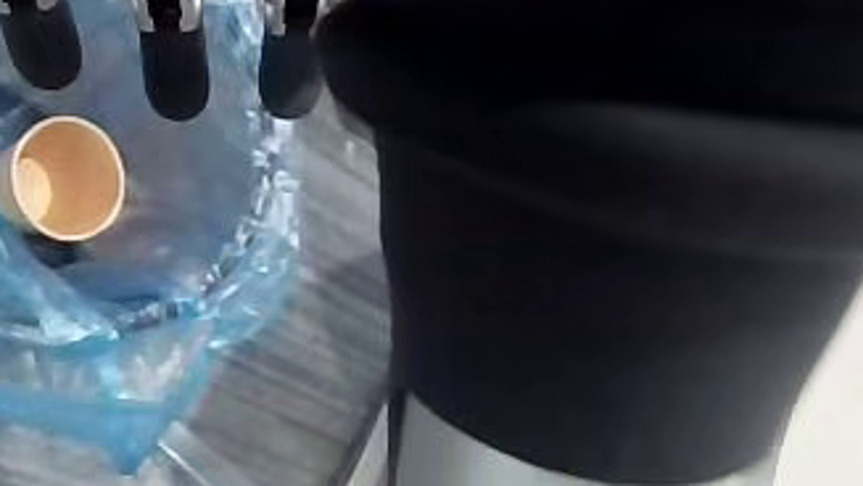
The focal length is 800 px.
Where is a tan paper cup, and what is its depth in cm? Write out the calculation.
Pixel: (64, 178)
Endpoints: (64, 117), (64, 241)
Apparent size = 241 − 117 = 124 px
True size ≈ 8.5 cm
Depth = focal length × true size / apparent size = 800 × 8.5 / 124 = 54.8 cm
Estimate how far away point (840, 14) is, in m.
0.048
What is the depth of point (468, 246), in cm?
6.2
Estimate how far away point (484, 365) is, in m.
0.065
